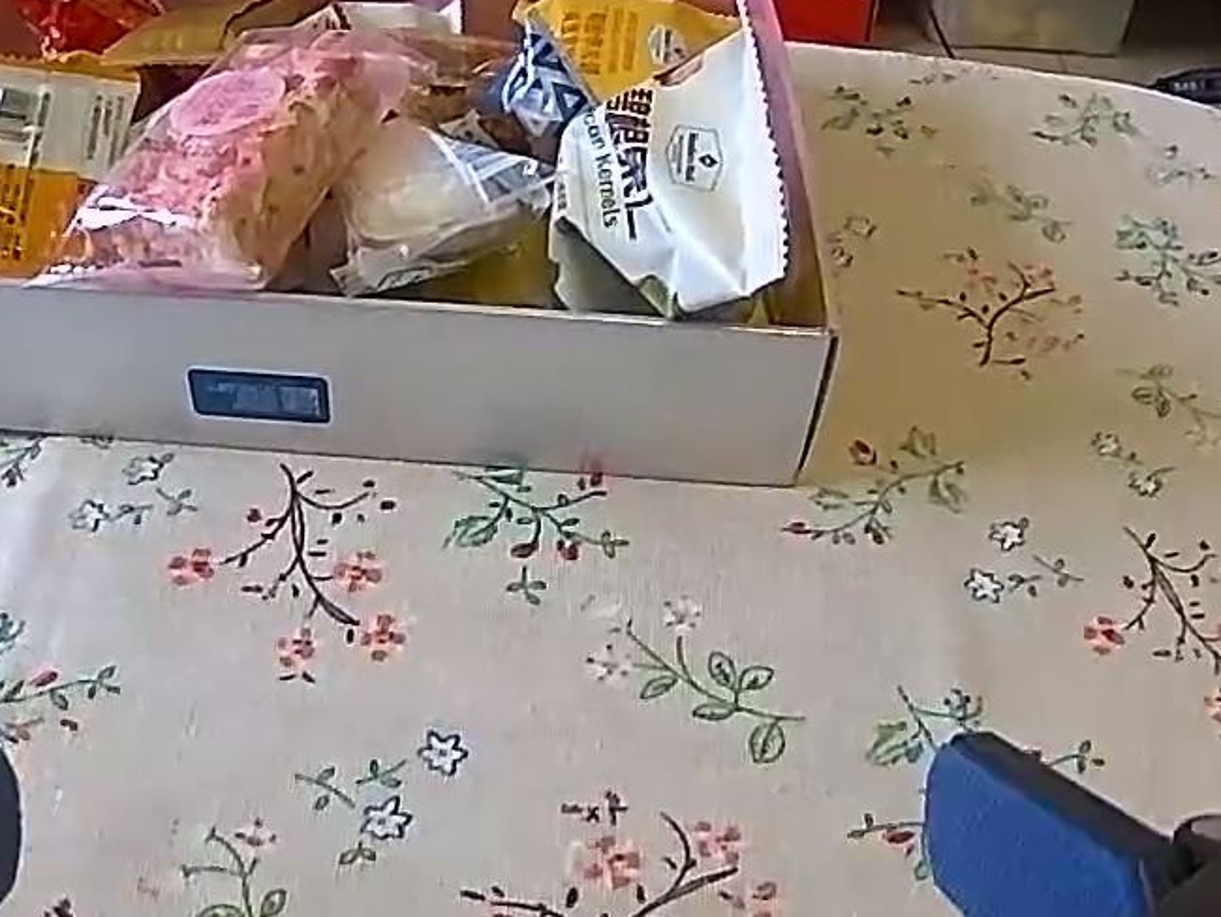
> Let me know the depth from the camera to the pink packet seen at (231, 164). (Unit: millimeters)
That's 299 millimeters.
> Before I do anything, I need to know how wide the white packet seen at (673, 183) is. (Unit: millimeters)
It measures about 49 millimeters.
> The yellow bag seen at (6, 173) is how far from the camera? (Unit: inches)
12.4 inches, roughly.
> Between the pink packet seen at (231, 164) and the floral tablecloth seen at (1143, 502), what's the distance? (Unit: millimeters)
My estimate is 234 millimeters.
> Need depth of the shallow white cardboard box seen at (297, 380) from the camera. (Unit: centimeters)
Roughly 31.2 centimeters.
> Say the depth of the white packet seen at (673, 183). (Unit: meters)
Looks like 0.285 meters.
